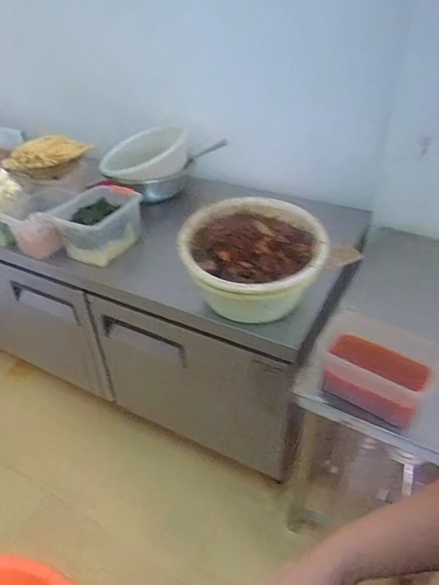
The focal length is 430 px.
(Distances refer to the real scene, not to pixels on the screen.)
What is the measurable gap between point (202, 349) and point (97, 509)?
0.708 m

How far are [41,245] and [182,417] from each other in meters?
0.685

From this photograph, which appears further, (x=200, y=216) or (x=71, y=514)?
(x=71, y=514)

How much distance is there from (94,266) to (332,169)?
0.727m

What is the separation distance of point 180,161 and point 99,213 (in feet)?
1.022

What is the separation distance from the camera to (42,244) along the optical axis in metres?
1.271

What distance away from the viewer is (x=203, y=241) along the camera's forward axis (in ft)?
3.230

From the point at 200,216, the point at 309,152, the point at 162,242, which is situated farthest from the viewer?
the point at 162,242

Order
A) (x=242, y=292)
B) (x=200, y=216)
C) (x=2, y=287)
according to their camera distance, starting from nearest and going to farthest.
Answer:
(x=242, y=292)
(x=200, y=216)
(x=2, y=287)

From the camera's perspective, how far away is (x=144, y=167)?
1.398 m

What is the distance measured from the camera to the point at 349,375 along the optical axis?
0.825 metres

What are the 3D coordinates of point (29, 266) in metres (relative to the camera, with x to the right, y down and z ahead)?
(-0.590, -0.080, 1.342)

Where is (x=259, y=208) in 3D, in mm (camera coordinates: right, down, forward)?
(99, -205, 1056)

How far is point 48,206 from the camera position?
4.441 ft

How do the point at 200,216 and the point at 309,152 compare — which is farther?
the point at 309,152

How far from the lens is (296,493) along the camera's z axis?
1326 mm

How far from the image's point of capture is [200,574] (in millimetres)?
1273

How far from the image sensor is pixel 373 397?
810mm

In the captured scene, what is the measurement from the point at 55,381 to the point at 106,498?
0.558 m

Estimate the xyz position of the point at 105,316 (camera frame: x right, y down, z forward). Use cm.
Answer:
(-33.6, 7.1, 127.4)

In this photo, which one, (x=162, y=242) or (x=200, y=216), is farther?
(x=162, y=242)

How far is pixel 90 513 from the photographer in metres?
1.393

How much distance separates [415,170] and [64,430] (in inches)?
57.75
